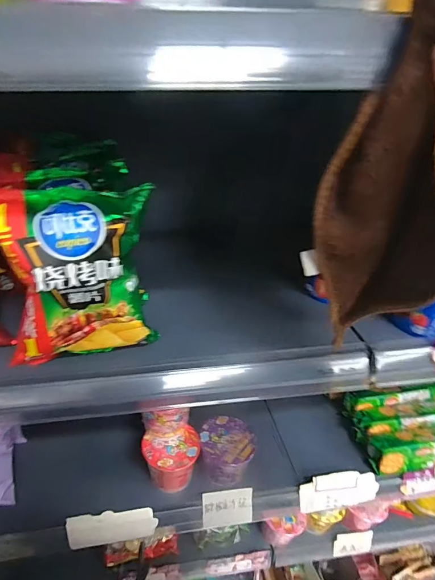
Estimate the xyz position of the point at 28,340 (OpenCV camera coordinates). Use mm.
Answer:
(-188, 51, 331)

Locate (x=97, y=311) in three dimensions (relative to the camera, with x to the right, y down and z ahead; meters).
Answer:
(-0.120, 0.022, 0.339)

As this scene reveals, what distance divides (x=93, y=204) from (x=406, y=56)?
24.5cm

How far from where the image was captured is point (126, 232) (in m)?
0.331

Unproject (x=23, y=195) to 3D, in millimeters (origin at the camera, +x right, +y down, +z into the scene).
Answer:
(-175, -83, 308)

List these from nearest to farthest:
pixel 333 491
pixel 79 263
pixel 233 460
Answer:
pixel 79 263 < pixel 233 460 < pixel 333 491

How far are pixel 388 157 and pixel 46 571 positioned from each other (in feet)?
3.067

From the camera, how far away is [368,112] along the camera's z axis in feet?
0.824

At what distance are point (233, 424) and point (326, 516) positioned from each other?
390mm

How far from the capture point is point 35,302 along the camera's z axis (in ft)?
1.018

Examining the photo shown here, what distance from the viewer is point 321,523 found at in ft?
2.675

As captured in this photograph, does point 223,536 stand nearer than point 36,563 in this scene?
No

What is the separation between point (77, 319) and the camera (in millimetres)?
335

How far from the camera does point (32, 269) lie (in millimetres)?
292

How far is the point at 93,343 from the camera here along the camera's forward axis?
14.48 inches

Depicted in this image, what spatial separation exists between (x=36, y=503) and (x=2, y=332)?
0.443 metres

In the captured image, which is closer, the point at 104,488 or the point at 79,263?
the point at 79,263

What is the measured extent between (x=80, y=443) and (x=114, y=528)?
20.1cm

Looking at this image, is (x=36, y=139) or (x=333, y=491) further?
(x=333, y=491)

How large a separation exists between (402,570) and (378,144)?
4.361 ft

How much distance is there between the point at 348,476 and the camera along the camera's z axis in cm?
65.3

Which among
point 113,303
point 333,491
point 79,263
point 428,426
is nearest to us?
point 79,263

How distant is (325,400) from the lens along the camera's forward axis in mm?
811
